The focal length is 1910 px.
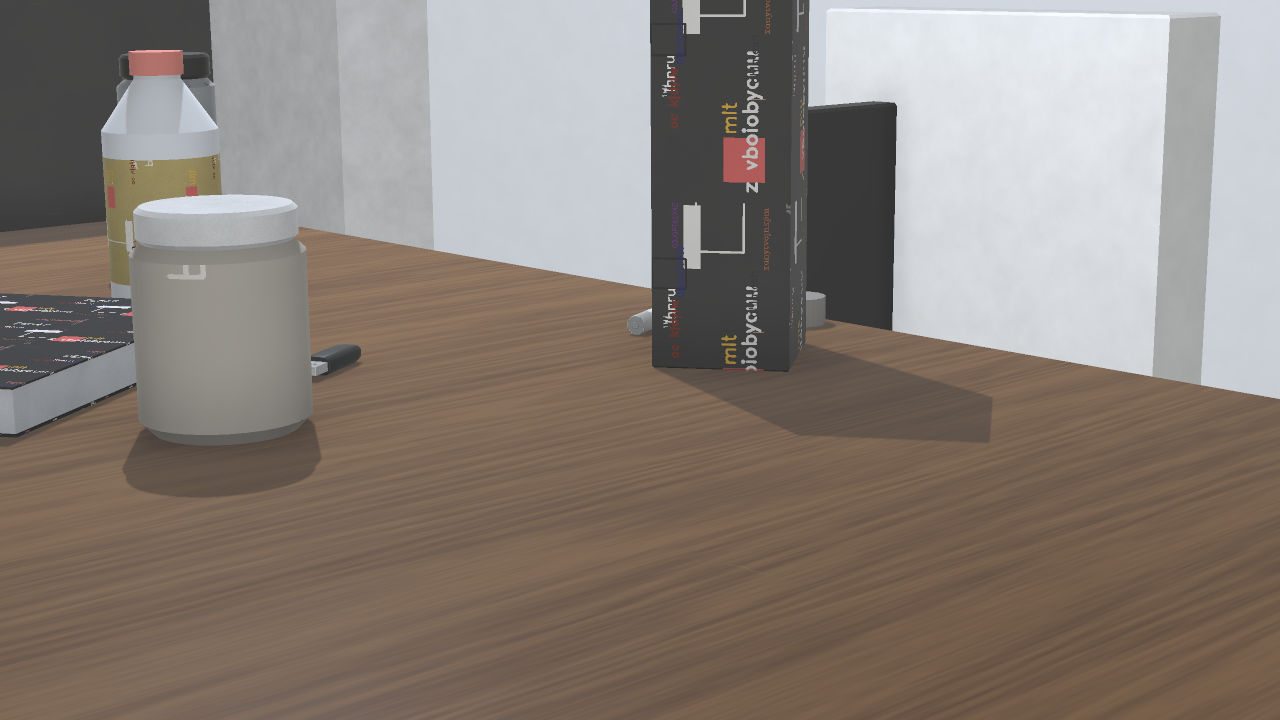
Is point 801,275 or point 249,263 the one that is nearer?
point 249,263

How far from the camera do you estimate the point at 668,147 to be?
0.91m

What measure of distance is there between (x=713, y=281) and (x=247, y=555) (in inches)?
13.27

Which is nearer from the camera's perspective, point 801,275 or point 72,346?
point 72,346

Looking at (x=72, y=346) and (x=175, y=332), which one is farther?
(x=72, y=346)

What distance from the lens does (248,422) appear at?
2.572 ft

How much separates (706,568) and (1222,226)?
147.58 inches

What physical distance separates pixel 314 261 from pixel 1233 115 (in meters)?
3.23

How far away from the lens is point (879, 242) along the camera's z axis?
2.53 m

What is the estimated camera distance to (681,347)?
3.039 ft

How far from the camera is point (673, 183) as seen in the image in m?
0.91

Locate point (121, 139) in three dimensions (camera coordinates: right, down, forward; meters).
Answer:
(-0.290, -0.123, 1.069)

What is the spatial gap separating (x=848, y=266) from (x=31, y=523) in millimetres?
1883

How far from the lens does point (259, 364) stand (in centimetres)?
78.2

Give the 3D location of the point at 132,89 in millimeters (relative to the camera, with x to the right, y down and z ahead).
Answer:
(-287, -153, 1080)

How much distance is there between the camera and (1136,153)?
7.398 ft

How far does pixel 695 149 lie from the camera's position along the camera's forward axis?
0.91 meters
